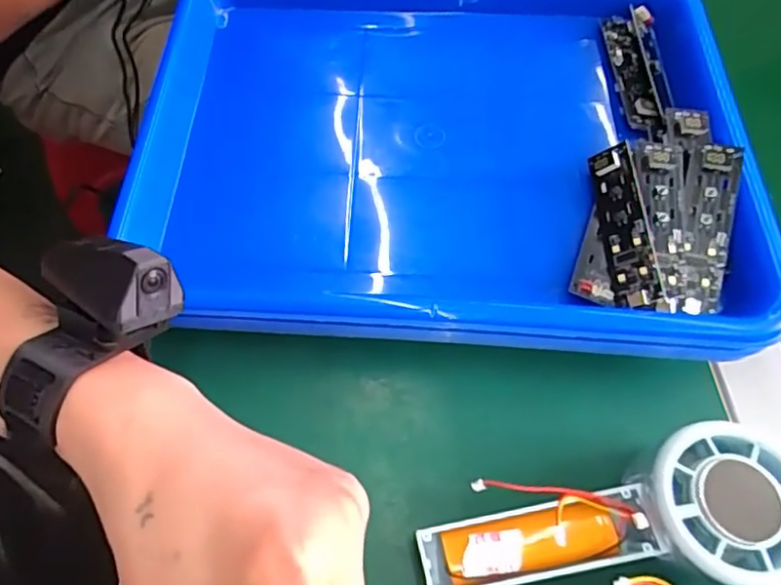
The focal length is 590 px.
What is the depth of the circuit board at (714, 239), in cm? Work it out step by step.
Edge pixels: (718, 143), (691, 314)
Physical size ~ 8.7 cm
Size in the image = sqrt((718 - 691)**2 + (314 - 143)**2) = 173 px
Depth = focal length * physical size / size in the image = 590 * 8.7 / 173 = 29.7 cm
